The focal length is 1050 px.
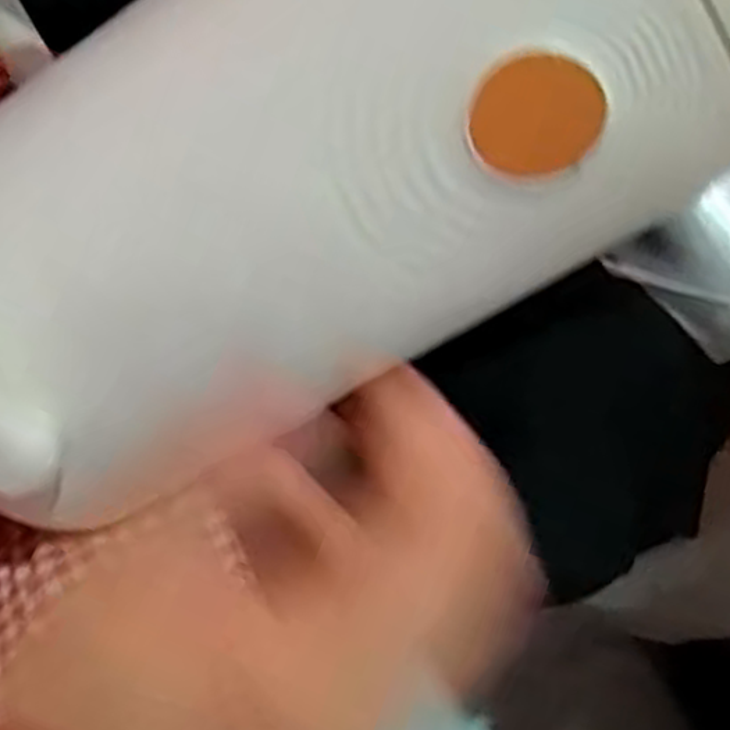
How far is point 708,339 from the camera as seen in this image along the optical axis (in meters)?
0.458

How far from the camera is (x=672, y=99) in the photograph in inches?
11.19

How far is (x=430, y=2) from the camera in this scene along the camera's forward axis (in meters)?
0.287

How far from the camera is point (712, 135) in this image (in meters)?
0.297

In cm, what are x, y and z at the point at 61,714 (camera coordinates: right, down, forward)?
(-6.5, 7.4, 23.3)

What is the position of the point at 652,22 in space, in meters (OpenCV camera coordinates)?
(0.077, -0.092, 0.275)

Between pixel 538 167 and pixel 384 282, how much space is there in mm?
59

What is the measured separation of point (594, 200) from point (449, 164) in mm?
50

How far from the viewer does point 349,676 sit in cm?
22.5

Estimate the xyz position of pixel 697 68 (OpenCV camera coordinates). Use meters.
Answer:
(0.090, -0.081, 0.279)

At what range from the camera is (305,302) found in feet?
1.077

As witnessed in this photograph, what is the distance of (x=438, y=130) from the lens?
294mm

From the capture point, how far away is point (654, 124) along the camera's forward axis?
0.958 ft

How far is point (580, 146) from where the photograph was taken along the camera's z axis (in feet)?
0.972
